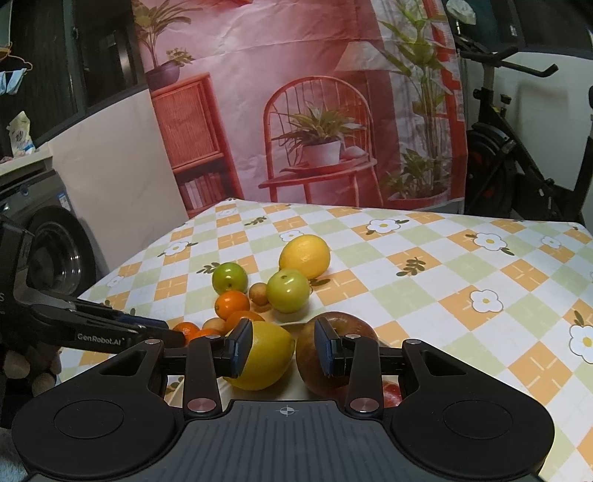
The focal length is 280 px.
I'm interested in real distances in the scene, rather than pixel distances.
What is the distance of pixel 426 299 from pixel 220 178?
80.0cm

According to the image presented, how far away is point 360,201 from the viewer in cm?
104.5

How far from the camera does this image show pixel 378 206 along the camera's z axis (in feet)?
3.50

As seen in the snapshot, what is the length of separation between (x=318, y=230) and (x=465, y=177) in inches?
41.32

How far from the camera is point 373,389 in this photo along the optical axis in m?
0.06

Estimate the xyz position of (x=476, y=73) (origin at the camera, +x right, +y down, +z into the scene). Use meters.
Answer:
(0.895, -0.866, 0.829)

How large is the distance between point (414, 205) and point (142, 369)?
121.7 cm

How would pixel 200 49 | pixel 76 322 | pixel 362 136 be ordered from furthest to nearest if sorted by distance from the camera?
pixel 362 136 → pixel 200 49 → pixel 76 322

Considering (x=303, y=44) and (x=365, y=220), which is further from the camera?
(x=303, y=44)

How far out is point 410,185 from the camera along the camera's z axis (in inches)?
41.19

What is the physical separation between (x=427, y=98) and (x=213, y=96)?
32.58 inches

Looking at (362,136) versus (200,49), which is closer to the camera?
(200,49)

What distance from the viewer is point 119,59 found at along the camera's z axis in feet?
3.16

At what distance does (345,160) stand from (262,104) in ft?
1.18

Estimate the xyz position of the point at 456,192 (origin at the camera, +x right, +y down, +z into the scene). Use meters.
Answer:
(0.808, -0.315, 1.091)

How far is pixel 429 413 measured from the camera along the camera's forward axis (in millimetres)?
48

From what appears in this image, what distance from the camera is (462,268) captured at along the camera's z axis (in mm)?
294

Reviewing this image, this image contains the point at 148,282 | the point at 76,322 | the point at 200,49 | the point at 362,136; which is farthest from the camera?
the point at 362,136

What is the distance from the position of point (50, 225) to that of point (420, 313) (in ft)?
4.34

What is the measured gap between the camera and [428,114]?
90.7cm

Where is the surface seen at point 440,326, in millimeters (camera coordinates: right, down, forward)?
(150, 64, 231)

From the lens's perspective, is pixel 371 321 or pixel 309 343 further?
pixel 371 321

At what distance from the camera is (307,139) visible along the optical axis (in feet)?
2.95
